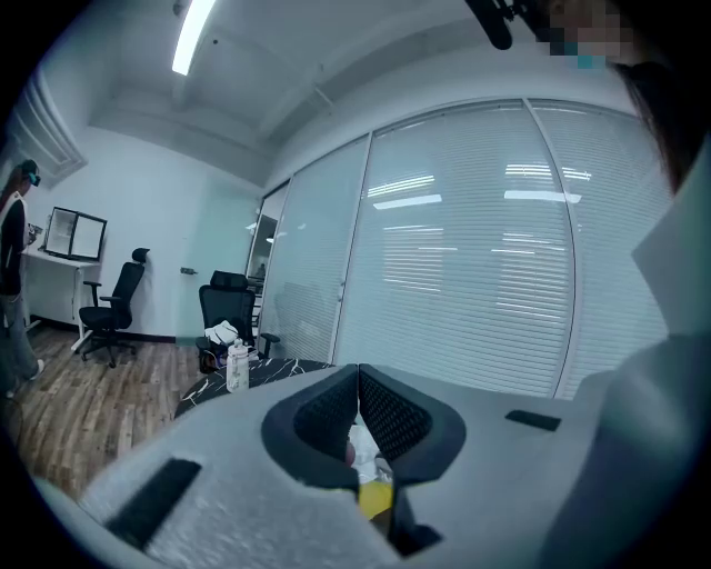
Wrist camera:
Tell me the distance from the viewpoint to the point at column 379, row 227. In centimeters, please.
90.7 cm
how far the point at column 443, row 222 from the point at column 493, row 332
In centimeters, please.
52.0 cm
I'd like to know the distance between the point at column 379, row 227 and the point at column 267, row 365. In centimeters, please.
92.2 cm
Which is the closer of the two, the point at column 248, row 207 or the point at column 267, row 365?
The point at column 267, row 365
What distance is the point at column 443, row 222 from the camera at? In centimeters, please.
70.4 cm
